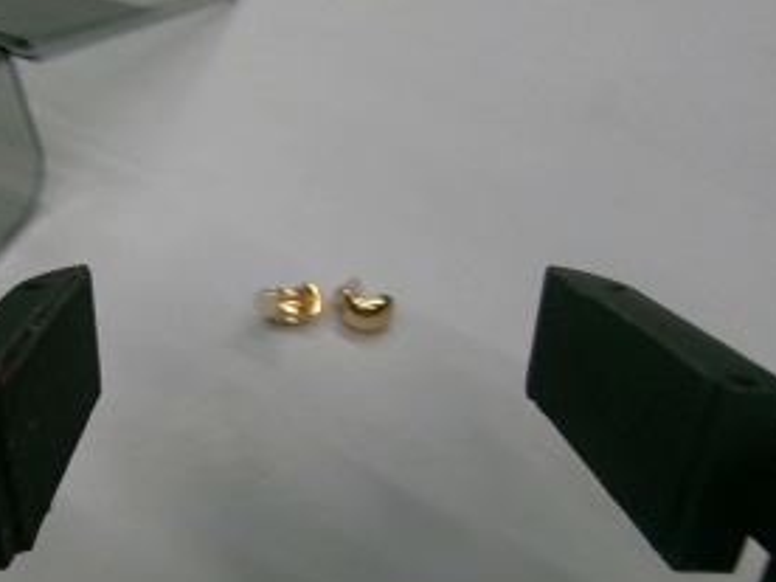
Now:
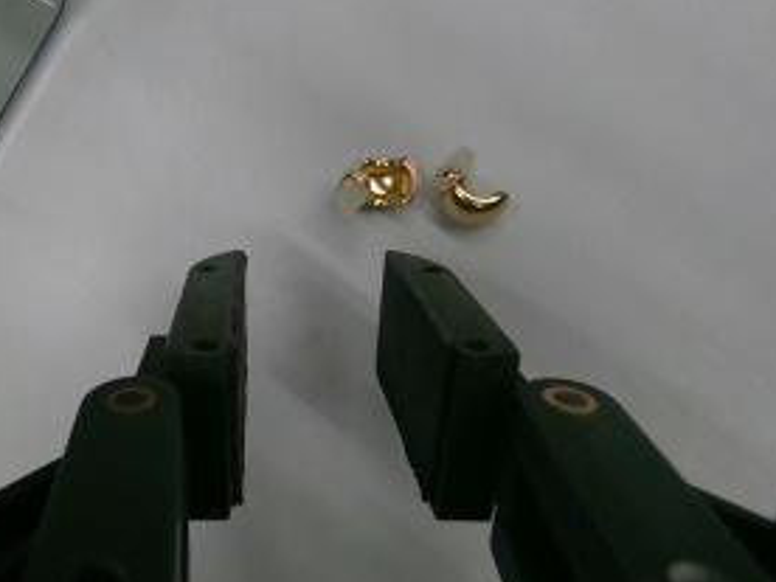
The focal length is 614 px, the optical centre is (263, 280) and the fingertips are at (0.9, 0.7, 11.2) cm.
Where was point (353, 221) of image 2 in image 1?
[271, 338]
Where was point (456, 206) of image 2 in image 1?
[354, 314]
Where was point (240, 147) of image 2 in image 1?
[171, 292]
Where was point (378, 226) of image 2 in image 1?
[293, 341]
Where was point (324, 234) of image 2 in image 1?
[248, 351]
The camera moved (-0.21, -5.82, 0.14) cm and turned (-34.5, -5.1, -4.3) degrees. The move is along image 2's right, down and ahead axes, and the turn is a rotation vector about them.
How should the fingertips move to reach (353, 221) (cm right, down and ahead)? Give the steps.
Same point in image 1: (271, 338)
Lens distortion: small
With the camera's turn undone = (271, 338) rotated by (34.5, 5.1, 4.3) degrees = (343, -60)
Parallax in y = -60 - 221 = -281 px
Pixels from centre = -60 - 280 = -340 px
Depth = (focal length * move down - pixels from centre * move ahead) / parallax = (614 * (-5.82) - (-340) * 0.14) / (-281) = (-3573.48 - (-47.6)) / (-281) = -3525.88 / (-281) = 12.5 cm
Right of the camera = (x - centre x) * depth / focal length = (353 - 263) * 12.5 / 614 = 1.8 cm
Down from the camera = (y - centre y) * depth / focal length = (221 - 280) * 12.5 / 614 = -1.2 cm
Offset = (right, down, depth) - fingertips = (1.8, -1.2, 12.5) - (0.9, 0.7, 11.2) = (0.9, -1.9, 1.3) cm
If I closed now, would that point be between the fingertips? no
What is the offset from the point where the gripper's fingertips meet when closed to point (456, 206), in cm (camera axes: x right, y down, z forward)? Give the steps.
Same point in image 1: (354, 314)
Lens distortion: small
With the camera's turn undone = (354, 314) rotated by (34.5, 5.1, 4.3) degrees = (445, -86)
Parallax in y = -86 - 206 = -292 px
Pixels from centre = -86 - 280 = -366 px
Depth = (focal length * move down - pixels from centre * move ahead) / parallax = (614 * (-5.82) - (-366) * 0.14) / (-292) = (-3573.48 - (-51.24)) / (-292) = -3522.24 / (-292) = 12.1 cm
Right of the camera = (x - centre x) * depth / focal length = (456 - 263) * 12.1 / 614 = 3.8 cm
Down from the camera = (y - centre y) * depth / focal length = (206 - 280) * 12.1 / 614 = -1.5 cm
Offset = (right, down, depth) - fingertips = (3.8, -1.5, 12.1) - (0.9, 0.7, 11.2) = (2.9, -2.2, 0.9) cm
If I closed now, would that point be between the fingertips? maybe
